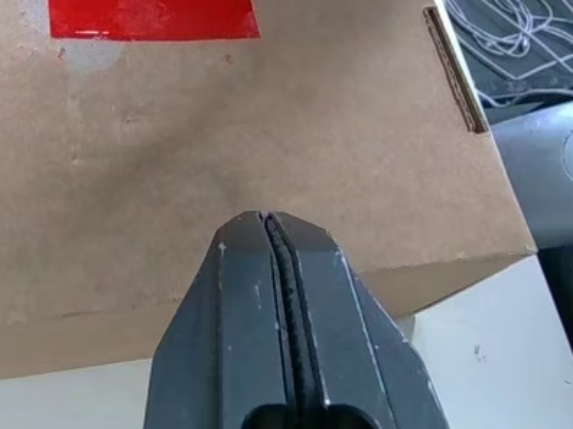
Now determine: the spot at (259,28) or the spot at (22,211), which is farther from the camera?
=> spot at (259,28)
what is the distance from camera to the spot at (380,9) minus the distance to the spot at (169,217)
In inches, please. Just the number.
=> 1.3
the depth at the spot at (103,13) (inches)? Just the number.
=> 4.1
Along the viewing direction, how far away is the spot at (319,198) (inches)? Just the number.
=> 3.7
